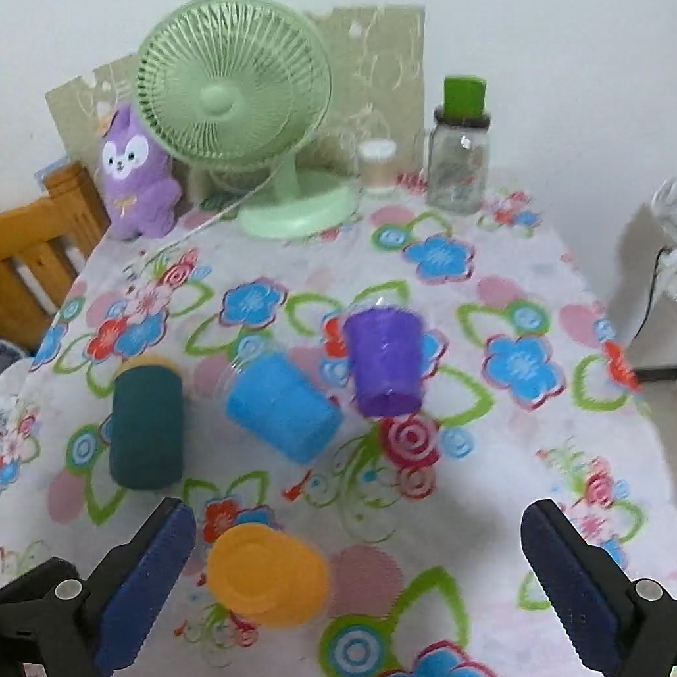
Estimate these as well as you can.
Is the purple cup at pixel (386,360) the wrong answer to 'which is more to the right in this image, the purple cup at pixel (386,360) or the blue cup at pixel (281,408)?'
no
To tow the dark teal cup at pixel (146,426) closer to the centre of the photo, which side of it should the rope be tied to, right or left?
right
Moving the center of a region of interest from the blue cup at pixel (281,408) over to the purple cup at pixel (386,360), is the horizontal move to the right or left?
right
